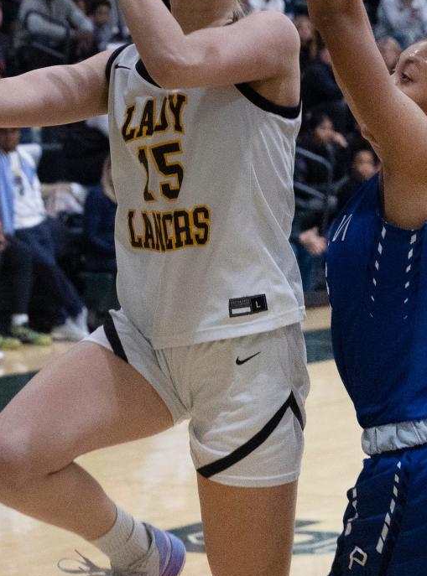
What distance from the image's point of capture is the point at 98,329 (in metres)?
3.25

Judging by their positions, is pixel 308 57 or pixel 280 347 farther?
pixel 308 57

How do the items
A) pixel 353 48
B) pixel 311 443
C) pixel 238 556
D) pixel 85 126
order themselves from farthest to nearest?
pixel 85 126, pixel 311 443, pixel 238 556, pixel 353 48

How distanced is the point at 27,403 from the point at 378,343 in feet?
2.41

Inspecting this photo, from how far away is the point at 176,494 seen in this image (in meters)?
6.45

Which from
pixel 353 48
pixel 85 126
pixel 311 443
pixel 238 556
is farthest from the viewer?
pixel 85 126

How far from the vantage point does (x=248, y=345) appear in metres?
3.11

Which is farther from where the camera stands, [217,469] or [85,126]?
[85,126]

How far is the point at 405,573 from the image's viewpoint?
268 centimetres

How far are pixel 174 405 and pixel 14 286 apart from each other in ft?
23.3

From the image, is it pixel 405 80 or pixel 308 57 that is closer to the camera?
pixel 405 80

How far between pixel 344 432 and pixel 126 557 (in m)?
4.36

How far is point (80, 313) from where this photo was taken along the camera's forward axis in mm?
10464

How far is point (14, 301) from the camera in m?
10.3

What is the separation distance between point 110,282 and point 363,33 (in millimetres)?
7966

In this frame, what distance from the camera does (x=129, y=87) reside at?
3.21m

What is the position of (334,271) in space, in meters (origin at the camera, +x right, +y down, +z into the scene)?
(0.21, -0.03, 2.80)

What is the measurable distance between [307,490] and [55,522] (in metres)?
3.40

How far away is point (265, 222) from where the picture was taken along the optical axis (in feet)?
10.3

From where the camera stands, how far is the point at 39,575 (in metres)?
5.36

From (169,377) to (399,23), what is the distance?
44.3 ft

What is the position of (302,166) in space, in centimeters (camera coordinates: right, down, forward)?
(68, -93, 1245)

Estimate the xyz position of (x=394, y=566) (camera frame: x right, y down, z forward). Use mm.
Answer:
(296, 454, 2678)
